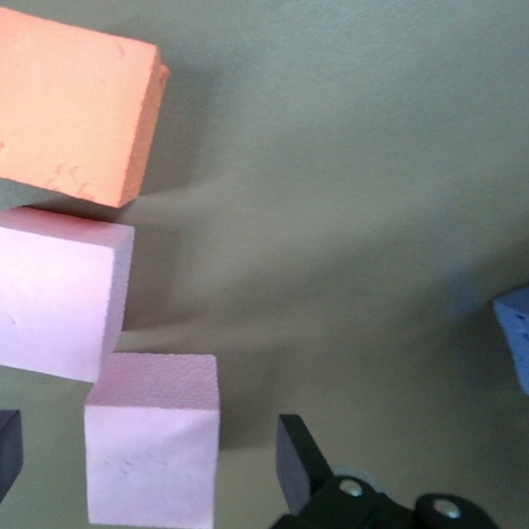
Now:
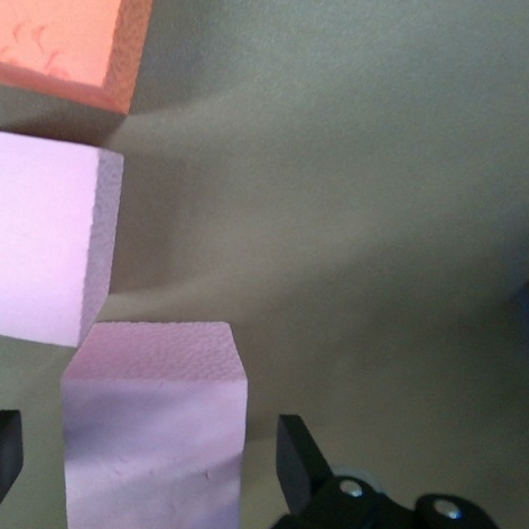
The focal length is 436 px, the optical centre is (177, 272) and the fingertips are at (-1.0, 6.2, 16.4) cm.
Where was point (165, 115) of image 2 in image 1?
[167, 196]
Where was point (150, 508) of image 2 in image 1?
[148, 498]
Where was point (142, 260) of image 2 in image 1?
[148, 306]
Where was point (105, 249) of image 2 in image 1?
[119, 305]
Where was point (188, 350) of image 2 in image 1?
[180, 381]
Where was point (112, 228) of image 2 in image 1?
[125, 285]
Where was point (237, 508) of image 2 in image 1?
[212, 500]
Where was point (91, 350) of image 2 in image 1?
[107, 379]
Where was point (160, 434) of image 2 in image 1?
[155, 446]
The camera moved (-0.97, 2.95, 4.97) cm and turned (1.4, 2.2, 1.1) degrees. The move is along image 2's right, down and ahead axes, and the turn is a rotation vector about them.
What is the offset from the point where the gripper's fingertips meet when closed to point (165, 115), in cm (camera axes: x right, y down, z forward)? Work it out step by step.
Match in image 1: (167, 196)
Lens distortion: small
With the camera's turn undone = (167, 196) rotated by (-1.4, -2.2, -1.1) degrees = (149, 207)
Parallax in y = 207 - 115 = 92 px
Pixels from centre = 207 - 272 = -65 px
Depth = (focal length * move down - pixels from centre * move ahead) / parallax = (436 * 2.95 - (-65) * 4.97) / 92 = (1286.2 - (-323.05)) / 92 = 1609.25 / 92 = 17.5 cm
Right of the camera = (x - centre x) * depth / focal length = (165 - 177) * 17.5 / 436 = -0.5 cm
Down from the camera = (y - centre y) * depth / focal length = (115 - 272) * 17.5 / 436 = -6.3 cm
From the fingertips = (right, down, depth) - fingertips = (-0.5, -6.3, 17.5) - (-1.0, 6.2, 16.4) = (0.5, -12.5, 1.1) cm
Between the fingers? no
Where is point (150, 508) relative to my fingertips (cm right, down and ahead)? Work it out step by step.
Match in image 1: (148, 498)
Lens distortion: small
With the camera's turn undone = (148, 498) rotated by (-1.4, -2.2, -1.1) degrees = (135, 513)
Parallax in x = 135 - 150 = -15 px
Pixels from centre = 135 - 177 = -42 px
Depth = (focal length * move right - pixels from centre * move ahead) / parallax = (436 * (-0.97) - (-42) * 4.97) / (-15) = (-422.92 - (-208.74)) / (-15) = -214.18 / (-15) = 14.3 cm
Right of the camera = (x - centre x) * depth / focal length = (150 - 177) * 14.3 / 436 = -0.9 cm
Down from the camera = (y - centre y) * depth / focal length = (508 - 272) * 14.3 / 436 = 7.7 cm
From the fingertips = (right, down, depth) - fingertips = (-0.9, 7.7, 14.3) - (-1.0, 6.2, 16.4) = (0.1, 1.5, -2.1) cm
Between the fingers? maybe
